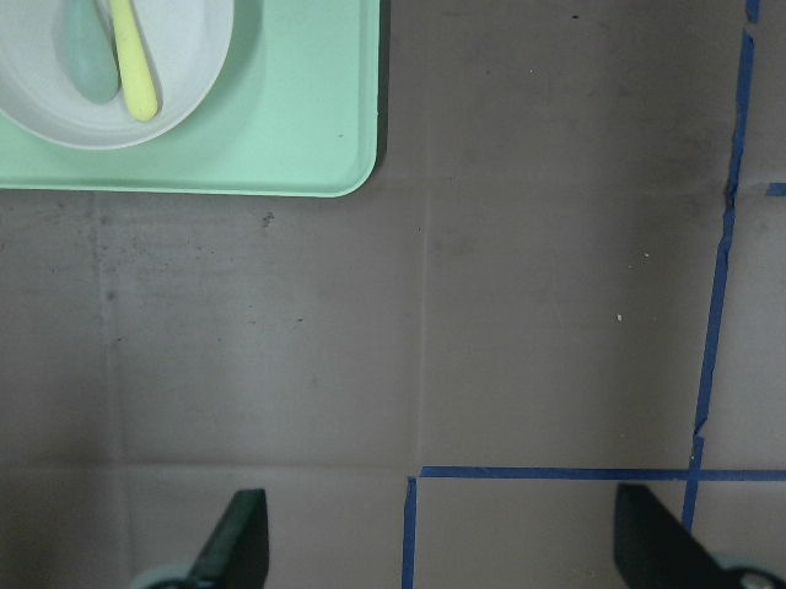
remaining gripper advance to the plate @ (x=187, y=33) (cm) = 26.7
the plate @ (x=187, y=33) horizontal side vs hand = left
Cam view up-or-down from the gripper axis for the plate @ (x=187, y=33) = up
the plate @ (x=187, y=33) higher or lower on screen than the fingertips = higher
